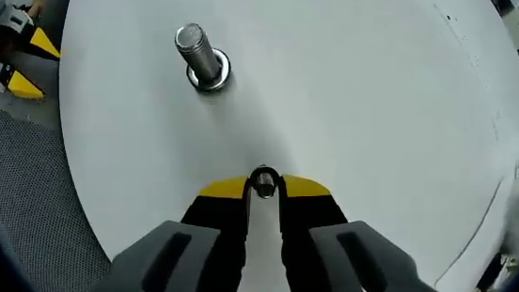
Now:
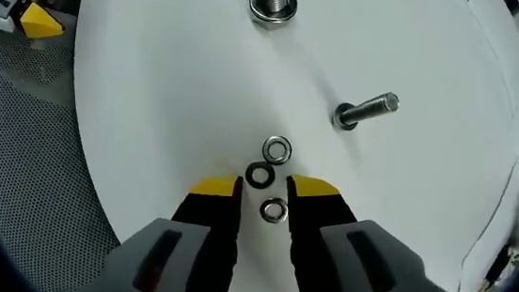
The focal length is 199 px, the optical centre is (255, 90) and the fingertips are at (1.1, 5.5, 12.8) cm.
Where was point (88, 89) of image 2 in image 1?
[75, 137]
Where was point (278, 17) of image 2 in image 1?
[212, 85]
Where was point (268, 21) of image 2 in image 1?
[203, 89]
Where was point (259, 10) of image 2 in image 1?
[195, 79]
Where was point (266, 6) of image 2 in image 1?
[200, 75]
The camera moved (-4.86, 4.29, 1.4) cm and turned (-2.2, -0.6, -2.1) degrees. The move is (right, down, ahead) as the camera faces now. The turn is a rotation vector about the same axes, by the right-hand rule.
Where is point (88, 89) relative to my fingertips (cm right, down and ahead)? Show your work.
Match in image 1: (75, 137)
Lens distortion: too large to triangulate
Depth ~ 14.4 cm
Right of the camera ~ -16.4 cm
Down from the camera ~ -0.1 cm
From the fingertips = (right, down, depth) - fingertips = (-16.4, -0.1, 14.4) - (1.1, 5.5, 12.8) = (-17.5, -5.6, 1.6) cm
Between the fingers? no
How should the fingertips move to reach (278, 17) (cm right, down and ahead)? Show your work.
Match in image 1: (212, 85)
Lens distortion: small
Without the rotation = (212, 85) rotated by (2.2, 0.6, 2.1) degrees = (214, 76)
Shift in x = 214 - 278 = -64 px
Pixels from centre = 214 - 255 = -41 px
Depth = (focal length * move right - pixels from centre * move ahead) / shift = (199 * (-4.86) - (-41) * 1.4) / (-64) = (-967.14 - (-57.4)) / (-64) = -909.74 / (-64) = 14.2 cm
Right of the camera ~ 1.7 cm
Down from the camera ~ -5.6 cm
From the fingertips = (right, down, depth) - fingertips = (1.7, -5.6, 14.2) - (1.1, 5.5, 12.8) = (0.6, -11.1, 1.4) cm
Between the fingers? no
